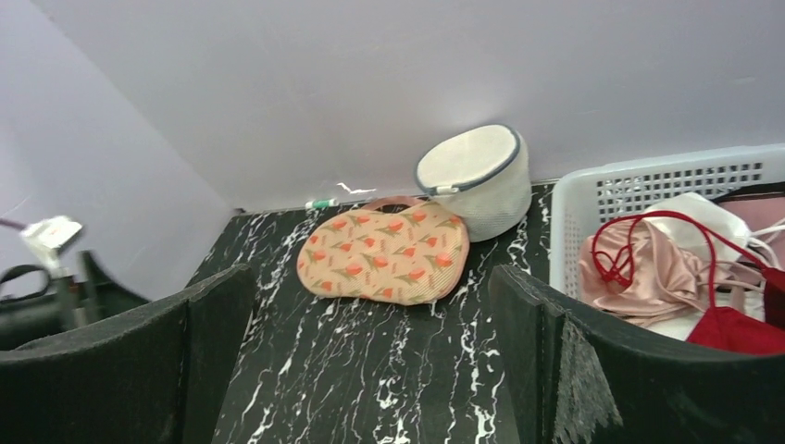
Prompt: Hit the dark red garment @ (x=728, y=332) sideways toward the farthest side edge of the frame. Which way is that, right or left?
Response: Left

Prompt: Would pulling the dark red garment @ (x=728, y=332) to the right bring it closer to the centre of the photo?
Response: No

